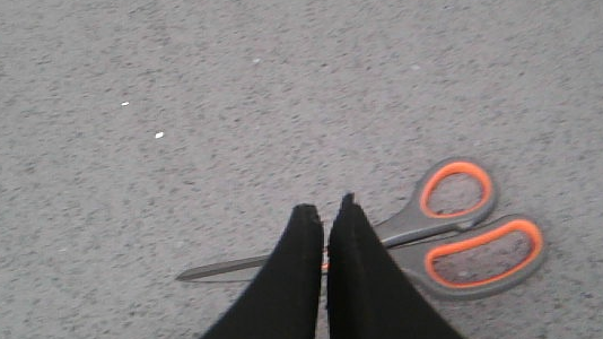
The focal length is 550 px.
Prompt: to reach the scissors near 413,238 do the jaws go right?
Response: Yes

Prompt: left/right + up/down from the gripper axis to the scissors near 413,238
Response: Right: 5.0 cm / down: 11.5 cm.

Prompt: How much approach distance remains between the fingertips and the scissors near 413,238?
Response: Roughly 16.2 cm.

